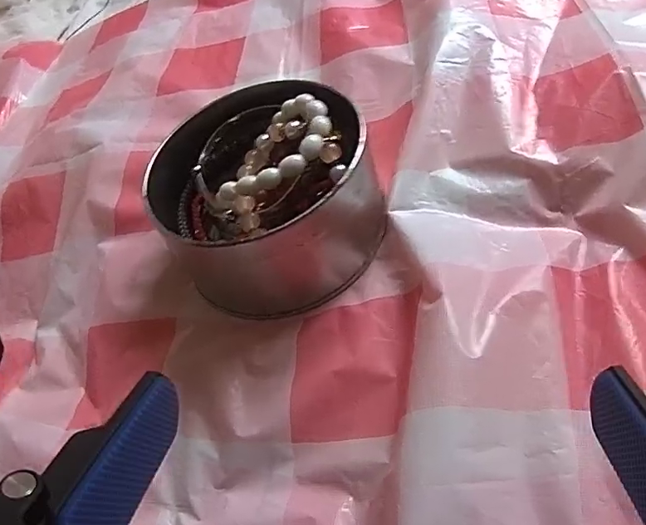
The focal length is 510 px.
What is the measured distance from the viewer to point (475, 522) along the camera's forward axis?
0.12 metres

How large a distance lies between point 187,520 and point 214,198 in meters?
0.13

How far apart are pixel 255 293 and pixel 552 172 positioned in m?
0.13

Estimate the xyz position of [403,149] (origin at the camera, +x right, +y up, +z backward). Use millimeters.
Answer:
(36, 51, -224)

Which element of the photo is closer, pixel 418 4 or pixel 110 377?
pixel 110 377

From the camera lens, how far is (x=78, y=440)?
88mm

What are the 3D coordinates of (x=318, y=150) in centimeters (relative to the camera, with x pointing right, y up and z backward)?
(-0.2, 4.1, -18.7)

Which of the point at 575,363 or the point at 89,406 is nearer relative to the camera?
the point at 575,363

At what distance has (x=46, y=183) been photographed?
0.30 meters

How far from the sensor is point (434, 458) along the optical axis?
0.443 ft

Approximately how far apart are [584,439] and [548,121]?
136 millimetres

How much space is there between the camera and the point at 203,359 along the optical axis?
0.666 feet

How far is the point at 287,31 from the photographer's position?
1.045 ft

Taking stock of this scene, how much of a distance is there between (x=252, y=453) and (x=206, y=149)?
13.8cm

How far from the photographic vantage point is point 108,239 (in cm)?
25.8

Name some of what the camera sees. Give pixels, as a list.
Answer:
- white pearl bracelet [282, 169]

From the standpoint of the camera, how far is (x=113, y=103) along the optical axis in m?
0.32

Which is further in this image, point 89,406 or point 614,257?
point 89,406
